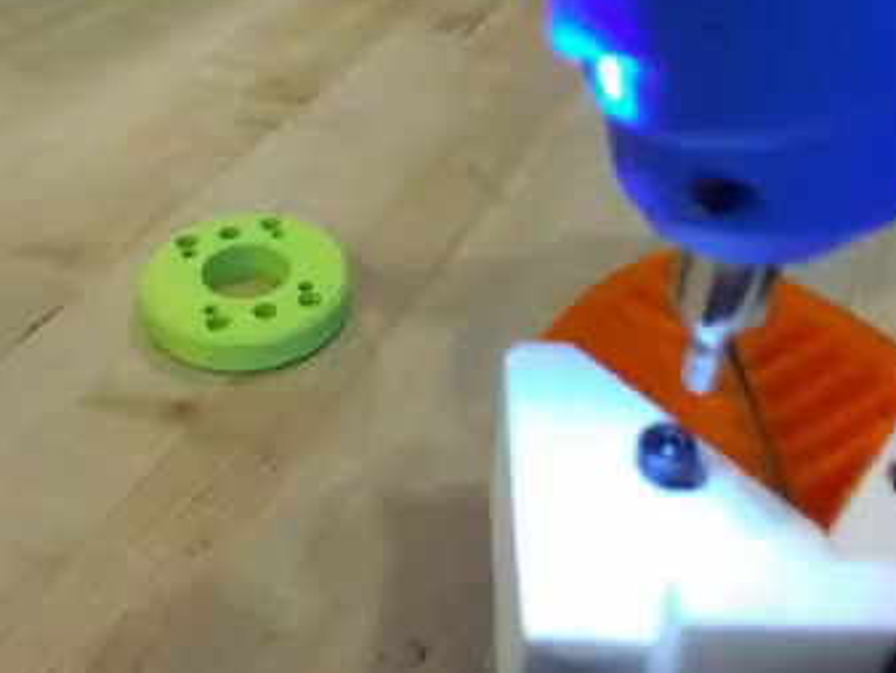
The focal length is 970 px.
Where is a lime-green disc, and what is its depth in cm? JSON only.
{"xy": [245, 277], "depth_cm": 43.2}
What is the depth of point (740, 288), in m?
0.135
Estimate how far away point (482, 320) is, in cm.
42.9
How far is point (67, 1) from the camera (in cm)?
68.0
